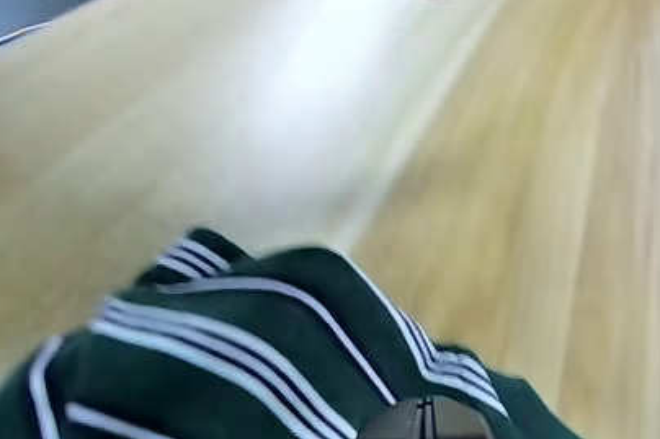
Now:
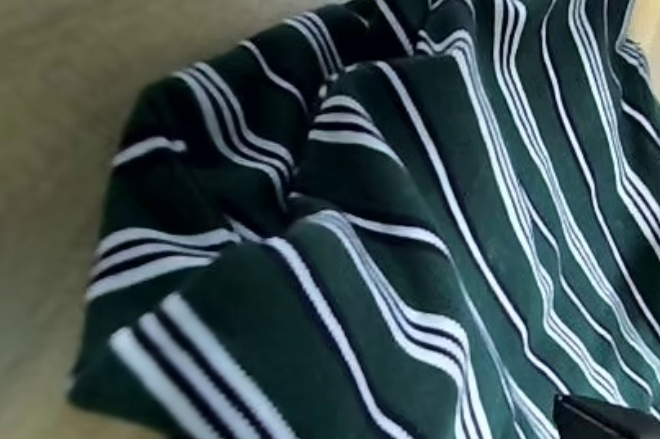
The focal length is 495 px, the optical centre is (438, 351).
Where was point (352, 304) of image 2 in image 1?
moved
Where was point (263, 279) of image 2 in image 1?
moved
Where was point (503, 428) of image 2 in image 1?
out of view
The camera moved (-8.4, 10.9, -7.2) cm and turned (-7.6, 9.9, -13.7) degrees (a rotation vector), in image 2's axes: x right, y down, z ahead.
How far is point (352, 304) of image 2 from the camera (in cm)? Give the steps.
In image 1: it moved, so can't triangulate
Depth ≈ 8.1 cm
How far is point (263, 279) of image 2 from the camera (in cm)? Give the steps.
In image 1: it moved, so can't triangulate
Depth ≈ 7.1 cm
